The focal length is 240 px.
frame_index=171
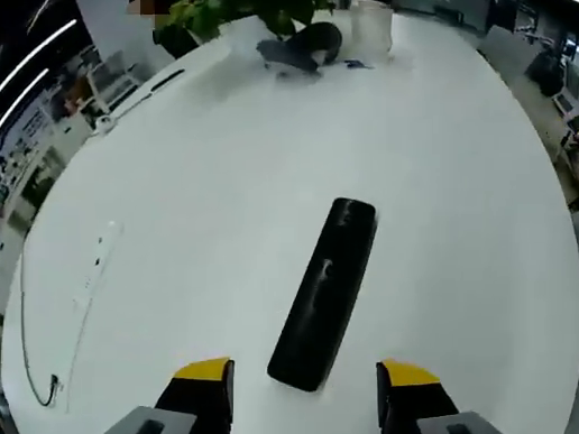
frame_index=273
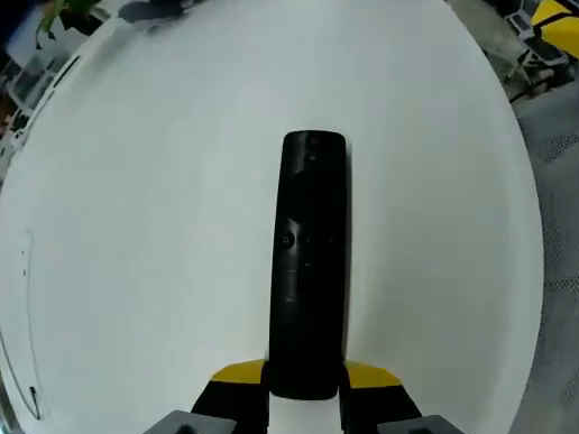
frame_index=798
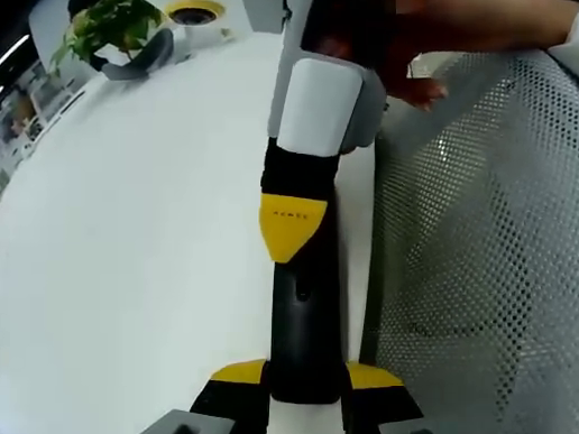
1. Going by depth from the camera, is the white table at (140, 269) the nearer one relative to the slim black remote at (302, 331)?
no
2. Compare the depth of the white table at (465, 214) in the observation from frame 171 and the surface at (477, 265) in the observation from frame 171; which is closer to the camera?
the surface at (477, 265) in the observation from frame 171
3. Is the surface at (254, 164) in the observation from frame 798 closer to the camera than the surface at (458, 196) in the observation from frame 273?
no
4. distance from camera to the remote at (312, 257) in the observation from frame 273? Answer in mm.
110 mm
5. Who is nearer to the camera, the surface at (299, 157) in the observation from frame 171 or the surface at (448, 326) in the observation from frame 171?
the surface at (448, 326) in the observation from frame 171
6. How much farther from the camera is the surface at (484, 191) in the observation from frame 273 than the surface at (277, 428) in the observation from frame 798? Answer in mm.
32 mm
